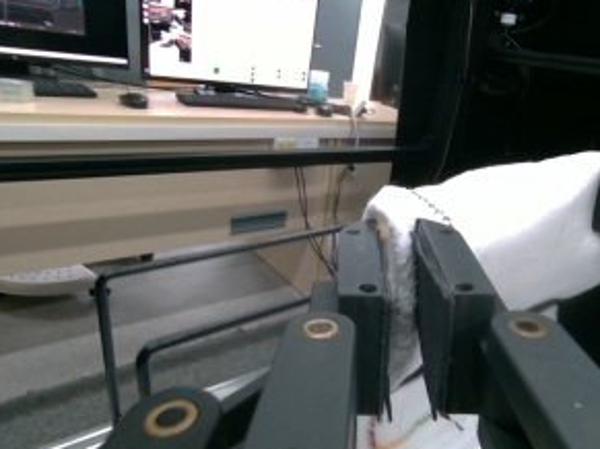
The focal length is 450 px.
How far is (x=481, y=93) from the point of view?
1.36m

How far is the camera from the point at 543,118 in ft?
4.13

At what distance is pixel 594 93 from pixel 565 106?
0.280 feet

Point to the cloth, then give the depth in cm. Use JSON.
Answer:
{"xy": [520, 227], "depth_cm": 14.1}

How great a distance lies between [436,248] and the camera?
0.295 ft

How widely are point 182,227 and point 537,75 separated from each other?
1164 millimetres

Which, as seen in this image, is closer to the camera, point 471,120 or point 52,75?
point 471,120

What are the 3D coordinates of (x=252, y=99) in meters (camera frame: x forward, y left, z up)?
(1.588, 0.159, 0.432)

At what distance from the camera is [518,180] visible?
155mm

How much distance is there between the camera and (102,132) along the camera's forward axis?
1.17 metres

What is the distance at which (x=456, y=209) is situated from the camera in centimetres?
13.5

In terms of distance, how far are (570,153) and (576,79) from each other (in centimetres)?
20.3

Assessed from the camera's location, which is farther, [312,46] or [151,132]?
[312,46]

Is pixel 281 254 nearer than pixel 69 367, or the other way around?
pixel 69 367

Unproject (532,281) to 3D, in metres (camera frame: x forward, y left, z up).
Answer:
(0.150, -0.083, -0.020)

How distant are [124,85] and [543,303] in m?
1.65

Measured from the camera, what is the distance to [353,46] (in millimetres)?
4771

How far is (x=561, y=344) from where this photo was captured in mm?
62
